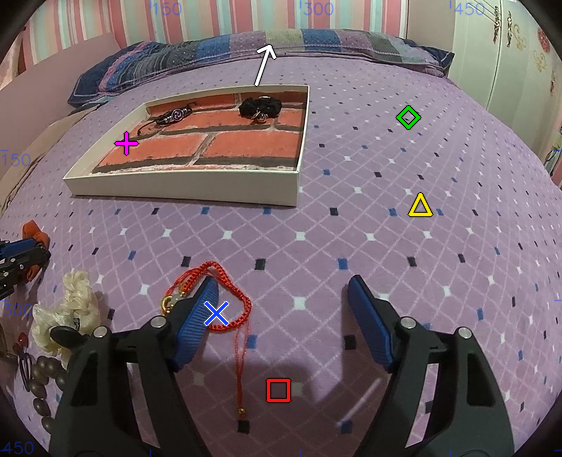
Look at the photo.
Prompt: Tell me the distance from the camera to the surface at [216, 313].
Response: 118 mm.

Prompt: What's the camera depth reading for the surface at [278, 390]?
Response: 88 mm.

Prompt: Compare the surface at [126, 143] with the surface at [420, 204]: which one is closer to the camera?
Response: The surface at [420, 204].

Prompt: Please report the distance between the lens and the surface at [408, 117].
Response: 297 mm.

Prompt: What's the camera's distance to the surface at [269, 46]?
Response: 718 mm.

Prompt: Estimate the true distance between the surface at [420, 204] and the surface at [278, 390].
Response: 185 mm.

